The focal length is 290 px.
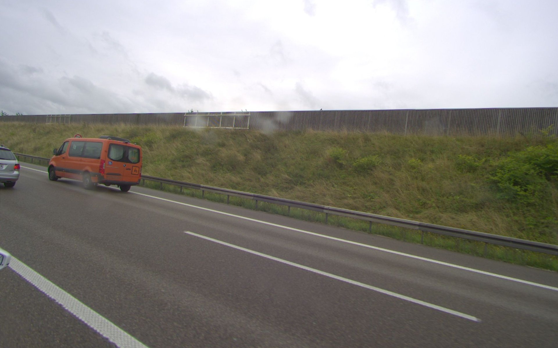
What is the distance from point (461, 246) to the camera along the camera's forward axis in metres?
10.5

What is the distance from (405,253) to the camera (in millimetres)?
8207

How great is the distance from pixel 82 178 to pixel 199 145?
1607 cm

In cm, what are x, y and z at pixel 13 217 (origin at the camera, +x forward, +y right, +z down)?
(607, -564, 73)

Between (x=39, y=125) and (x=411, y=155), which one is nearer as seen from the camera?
(x=411, y=155)

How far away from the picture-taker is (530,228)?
40.9ft

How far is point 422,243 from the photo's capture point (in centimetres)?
1109

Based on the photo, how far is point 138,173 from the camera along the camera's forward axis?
12979mm

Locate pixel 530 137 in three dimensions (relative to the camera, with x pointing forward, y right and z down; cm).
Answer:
(1816, 1585, -268)

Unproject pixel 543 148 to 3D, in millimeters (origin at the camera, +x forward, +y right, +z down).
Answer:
(14756, 13515, -1669)

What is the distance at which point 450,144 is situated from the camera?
19.1 m

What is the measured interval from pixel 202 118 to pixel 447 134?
26431 mm

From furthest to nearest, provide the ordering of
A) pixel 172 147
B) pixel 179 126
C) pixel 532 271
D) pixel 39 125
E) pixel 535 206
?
pixel 39 125
pixel 179 126
pixel 172 147
pixel 535 206
pixel 532 271

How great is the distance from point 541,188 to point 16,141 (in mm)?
66465

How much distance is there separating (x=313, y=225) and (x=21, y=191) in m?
10.5

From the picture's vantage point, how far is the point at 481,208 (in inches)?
552

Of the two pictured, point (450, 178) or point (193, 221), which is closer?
point (193, 221)

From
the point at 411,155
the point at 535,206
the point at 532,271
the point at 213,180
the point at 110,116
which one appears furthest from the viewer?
the point at 110,116

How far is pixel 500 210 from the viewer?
539 inches

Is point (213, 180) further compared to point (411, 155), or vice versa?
point (213, 180)

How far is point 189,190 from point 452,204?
15030 millimetres

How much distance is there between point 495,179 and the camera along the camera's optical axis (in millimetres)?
15237

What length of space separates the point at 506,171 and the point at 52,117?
72715mm
